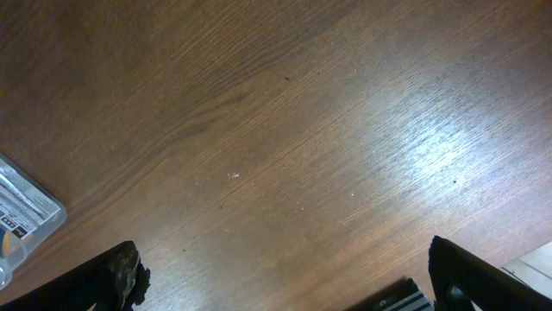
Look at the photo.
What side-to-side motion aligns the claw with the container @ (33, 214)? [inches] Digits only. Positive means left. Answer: +9.6
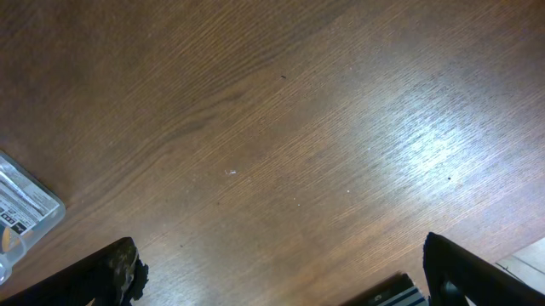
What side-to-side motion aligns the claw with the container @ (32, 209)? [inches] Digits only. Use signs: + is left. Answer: +9.6
